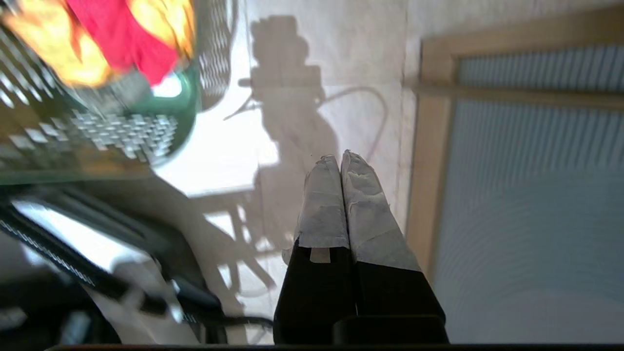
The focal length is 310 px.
pixel x=525, y=62 camera range:
45.5cm
pixel x=210, y=105 to pixel x=73, y=70 straight line:
21.8cm
nearest pick (pixel x=265, y=246, pixel x=197, y=319):
pixel x=197, y=319
true distance pixel x=197, y=319 to pixel x=320, y=114:
44.6cm
distance camera to pixel x=320, y=114:
67.5cm
straight-line distance pixel x=292, y=151 to pixel x=525, y=62:
43.7cm
